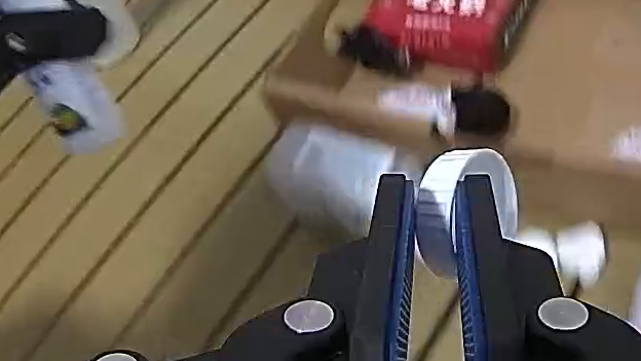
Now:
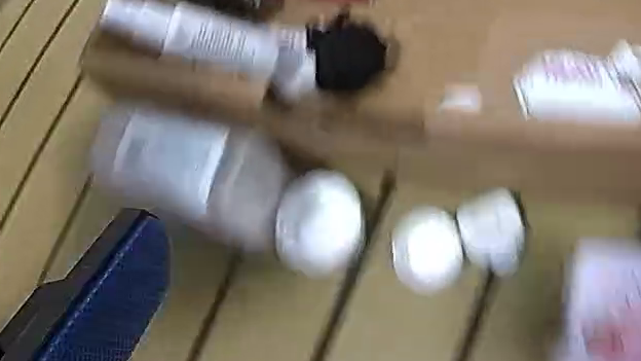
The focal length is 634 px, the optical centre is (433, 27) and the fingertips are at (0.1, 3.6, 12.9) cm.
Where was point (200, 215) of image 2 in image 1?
[366, 210]
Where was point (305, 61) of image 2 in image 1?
[450, 110]
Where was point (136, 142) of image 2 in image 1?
[315, 149]
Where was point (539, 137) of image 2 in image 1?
[633, 173]
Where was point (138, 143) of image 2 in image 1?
[317, 151]
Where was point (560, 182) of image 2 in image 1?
[635, 219]
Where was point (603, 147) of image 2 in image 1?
out of view
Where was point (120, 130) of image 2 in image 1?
[300, 140]
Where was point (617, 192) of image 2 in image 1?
out of view
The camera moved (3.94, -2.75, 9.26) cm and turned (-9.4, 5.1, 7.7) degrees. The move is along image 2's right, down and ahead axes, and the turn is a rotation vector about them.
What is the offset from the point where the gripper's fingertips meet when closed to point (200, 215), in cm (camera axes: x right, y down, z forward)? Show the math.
Match in image 1: (366, 210)
Lens distortion: too large to triangulate
Depth ≈ 23.4 cm
Right of the camera ≈ -9.3 cm
Down from the camera ≈ 7.5 cm
From the fingertips = (right, down, depth) - fingertips = (-9.3, 7.5, 23.4) - (0.1, 3.6, 12.9) = (-9.4, 3.9, 10.5) cm
Would closing now pinch that exact spot? no
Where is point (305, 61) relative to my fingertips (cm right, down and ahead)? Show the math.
Match in image 1: (450, 110)
Lens distortion: small
With the camera's turn undone = (450, 110) rotated by (9.4, -5.1, -7.7) degrees = (398, 7)
Parallax in x = 398 - 305 = 93 px
Pixels from centre = 398 - 433 = -35 px
Depth = (focal length · move right - pixels from centre · move ahead) / parallax = (634 · 3.94 - (-35) · 9.26) / 93 = (2497.96 - (-324.1)) / 93 = 2822.06 / 93 = 30.3 cm
Right of the camera = (x - centre x) · depth / focal length = (305 - 433) · 30.3 / 634 = -6.1 cm
Down from the camera = (y - centre y) · depth / focal length = (61 - 27) · 30.3 / 634 = 1.6 cm
From the fingertips = (right, down, depth) - fingertips = (-6.1, 1.6, 30.3) - (0.1, 3.6, 12.9) = (-6.2, -2.0, 17.4) cm
Would closing now pinch that exact spot? no
